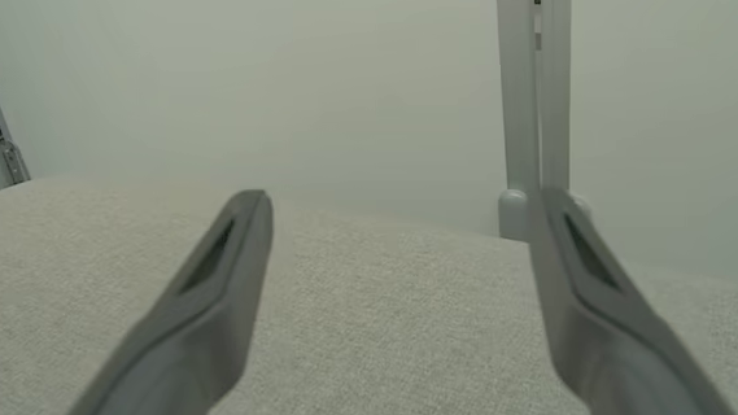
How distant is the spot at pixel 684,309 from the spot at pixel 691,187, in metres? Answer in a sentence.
The Euclidean distance from the spot at pixel 691,187 to the spot at pixel 684,309 measures 0.351 m.
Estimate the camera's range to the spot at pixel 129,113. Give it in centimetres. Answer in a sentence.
The estimated depth of the spot at pixel 129,113 from the camera is 105.1 cm.
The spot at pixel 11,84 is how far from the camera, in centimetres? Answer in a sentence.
From the lens, the spot at pixel 11,84 is about 119.2 cm away.
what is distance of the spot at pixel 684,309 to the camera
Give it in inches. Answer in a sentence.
The spot at pixel 684,309 appears at a camera distance of 13.5 in.
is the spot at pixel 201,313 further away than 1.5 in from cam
yep
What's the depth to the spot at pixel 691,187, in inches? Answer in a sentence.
The camera sees the spot at pixel 691,187 at a depth of 25.4 in.
